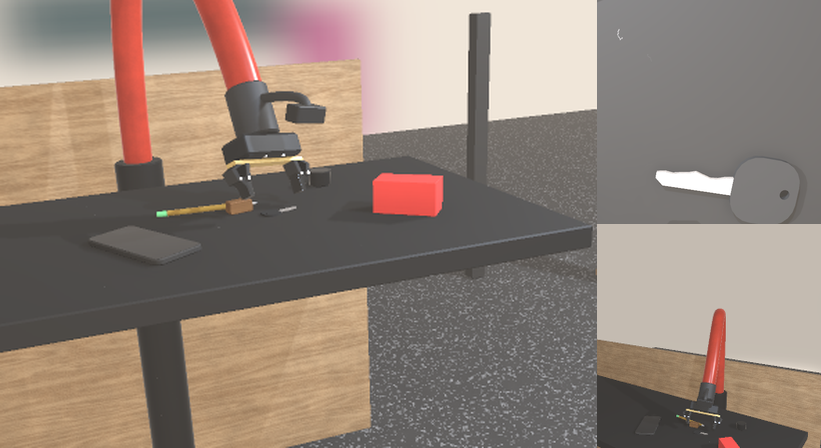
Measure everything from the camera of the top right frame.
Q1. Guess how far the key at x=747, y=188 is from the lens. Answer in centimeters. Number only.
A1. 13.1

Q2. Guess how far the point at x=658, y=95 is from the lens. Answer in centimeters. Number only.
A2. 12.8

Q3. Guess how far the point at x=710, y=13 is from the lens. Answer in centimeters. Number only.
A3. 12.5

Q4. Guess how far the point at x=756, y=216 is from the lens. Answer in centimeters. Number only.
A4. 13.3

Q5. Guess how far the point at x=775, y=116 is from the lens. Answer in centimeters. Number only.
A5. 13.1

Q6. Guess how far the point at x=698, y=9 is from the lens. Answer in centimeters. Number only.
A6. 12.4

